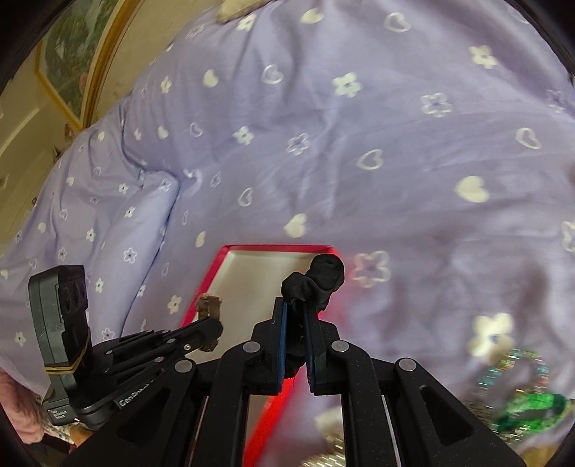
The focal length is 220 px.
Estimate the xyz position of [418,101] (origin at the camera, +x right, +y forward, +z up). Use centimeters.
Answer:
(18.6, 23.4, 21.3)

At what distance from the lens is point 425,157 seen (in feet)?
0.728

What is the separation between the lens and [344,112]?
0.304 meters

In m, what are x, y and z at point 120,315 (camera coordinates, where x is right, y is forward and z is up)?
(-0.488, 0.474, -0.195)

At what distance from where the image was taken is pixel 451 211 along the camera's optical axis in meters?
0.178

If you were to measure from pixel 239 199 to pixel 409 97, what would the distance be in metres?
0.361

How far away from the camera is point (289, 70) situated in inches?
11.38

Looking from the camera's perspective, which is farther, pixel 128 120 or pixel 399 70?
pixel 128 120

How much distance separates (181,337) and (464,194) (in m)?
0.296

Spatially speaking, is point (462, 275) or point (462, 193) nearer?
point (462, 275)

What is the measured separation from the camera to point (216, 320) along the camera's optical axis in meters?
0.186

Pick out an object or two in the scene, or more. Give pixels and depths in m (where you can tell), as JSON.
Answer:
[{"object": "watch band", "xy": [208, 305]}, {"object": "black scrunchie", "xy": [319, 278], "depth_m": 0.116}]

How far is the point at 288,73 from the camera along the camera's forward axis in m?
0.295

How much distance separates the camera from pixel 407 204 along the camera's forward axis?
21.7 cm

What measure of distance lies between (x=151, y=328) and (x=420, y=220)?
1.720ft

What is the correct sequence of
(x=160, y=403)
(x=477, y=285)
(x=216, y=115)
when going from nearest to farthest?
(x=160, y=403), (x=477, y=285), (x=216, y=115)

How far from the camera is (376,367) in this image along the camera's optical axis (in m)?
0.070

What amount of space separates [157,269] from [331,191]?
501 millimetres
